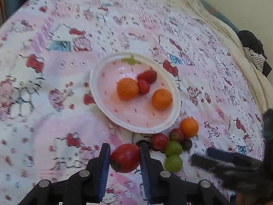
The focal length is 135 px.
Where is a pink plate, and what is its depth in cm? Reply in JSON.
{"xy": [101, 96], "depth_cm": 24.3}
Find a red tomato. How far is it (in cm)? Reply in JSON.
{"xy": [124, 158], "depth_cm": 11.2}
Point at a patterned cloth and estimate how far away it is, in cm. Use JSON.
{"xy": [40, 109], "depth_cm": 19.6}
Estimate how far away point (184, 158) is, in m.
0.24
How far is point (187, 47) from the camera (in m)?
0.42
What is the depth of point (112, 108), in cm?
24.8
